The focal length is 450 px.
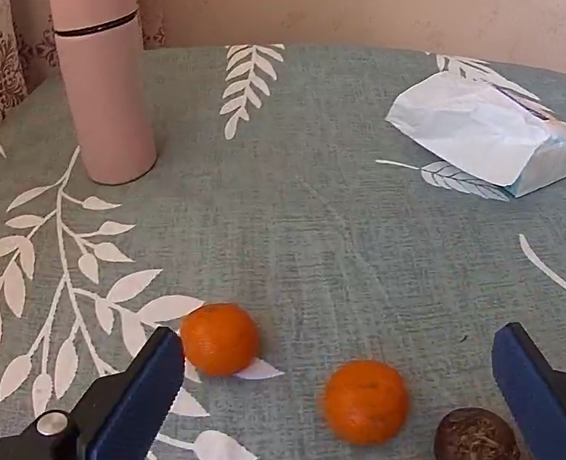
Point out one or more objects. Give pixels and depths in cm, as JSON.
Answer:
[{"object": "pink flask", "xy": [104, 79], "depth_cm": 29.2}, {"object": "tissue pack", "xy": [495, 133], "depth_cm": 31.0}, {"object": "dark round fruit", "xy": [475, 447], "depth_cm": 16.7}]

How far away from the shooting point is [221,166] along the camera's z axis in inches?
14.11

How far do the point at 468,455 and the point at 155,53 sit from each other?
0.50 meters

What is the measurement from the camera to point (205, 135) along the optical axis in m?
0.40

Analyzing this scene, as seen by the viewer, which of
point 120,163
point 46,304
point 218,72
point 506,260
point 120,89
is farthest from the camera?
point 218,72

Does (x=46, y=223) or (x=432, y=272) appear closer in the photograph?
(x=432, y=272)

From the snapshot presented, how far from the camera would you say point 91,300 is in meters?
0.26

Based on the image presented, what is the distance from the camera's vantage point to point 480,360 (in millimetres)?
224

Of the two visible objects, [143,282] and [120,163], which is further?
[120,163]

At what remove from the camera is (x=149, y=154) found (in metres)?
0.36

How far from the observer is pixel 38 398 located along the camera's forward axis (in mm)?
204

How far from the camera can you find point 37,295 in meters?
0.25

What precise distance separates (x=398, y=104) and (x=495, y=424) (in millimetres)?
252

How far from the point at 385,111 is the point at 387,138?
0.150 feet

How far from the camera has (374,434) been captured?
0.588 ft

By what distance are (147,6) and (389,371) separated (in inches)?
42.84

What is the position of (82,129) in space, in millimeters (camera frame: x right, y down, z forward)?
(-158, -76, 319)

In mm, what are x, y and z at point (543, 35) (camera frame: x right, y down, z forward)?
(784, -596, 1107)
